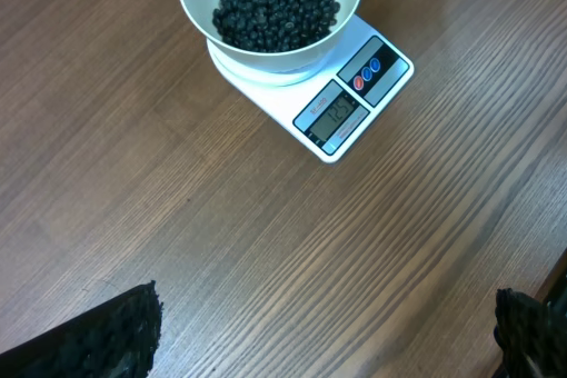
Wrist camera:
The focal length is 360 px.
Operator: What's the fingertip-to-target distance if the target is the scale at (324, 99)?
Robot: The scale is located 31.3 centimeters from the end effector's fingertips.
